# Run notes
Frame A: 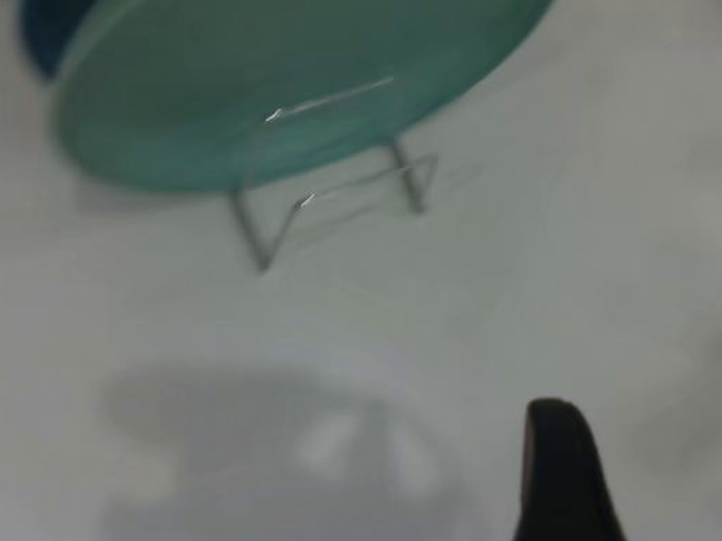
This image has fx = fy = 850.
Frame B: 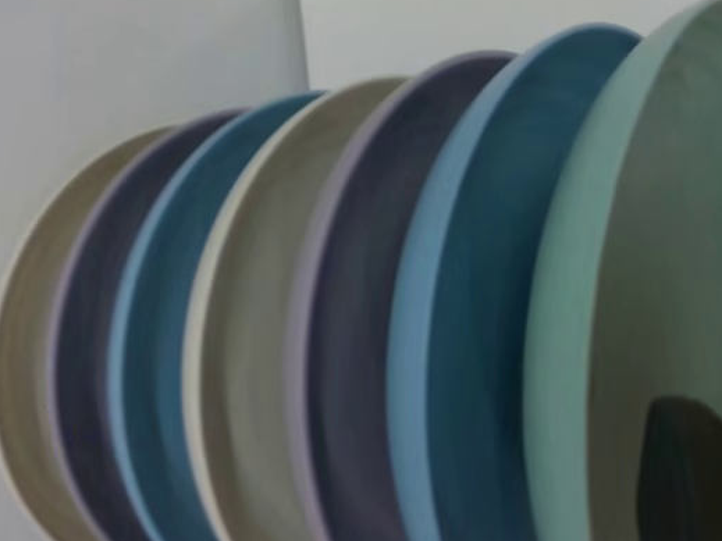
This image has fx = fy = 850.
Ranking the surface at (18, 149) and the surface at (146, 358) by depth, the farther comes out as the surface at (18, 149).
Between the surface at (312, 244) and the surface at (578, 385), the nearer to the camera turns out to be the surface at (578, 385).
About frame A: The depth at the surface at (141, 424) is 40.4 cm.
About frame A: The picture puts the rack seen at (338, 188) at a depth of 43.1 cm.
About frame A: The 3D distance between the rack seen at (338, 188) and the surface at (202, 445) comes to 14.1 cm.
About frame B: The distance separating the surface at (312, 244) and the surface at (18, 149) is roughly 17.6 cm.
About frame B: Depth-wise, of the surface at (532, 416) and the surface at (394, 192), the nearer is the surface at (532, 416).
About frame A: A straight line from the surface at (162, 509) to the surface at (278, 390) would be 7.5 cm long.
